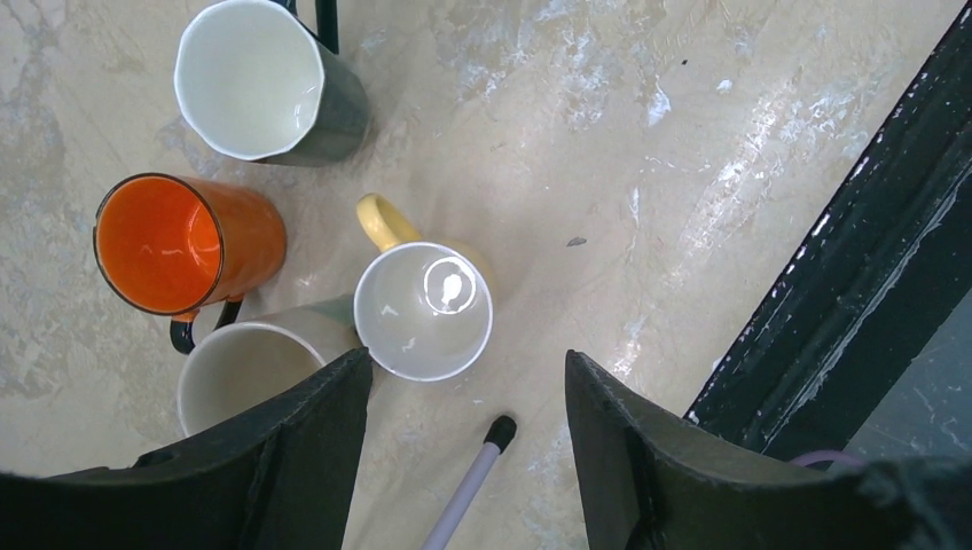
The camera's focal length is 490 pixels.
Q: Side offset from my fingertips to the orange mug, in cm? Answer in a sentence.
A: To be in line with the orange mug, the fingertips should slide 22.8 cm to the left.
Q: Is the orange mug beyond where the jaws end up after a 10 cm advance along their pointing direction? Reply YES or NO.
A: YES
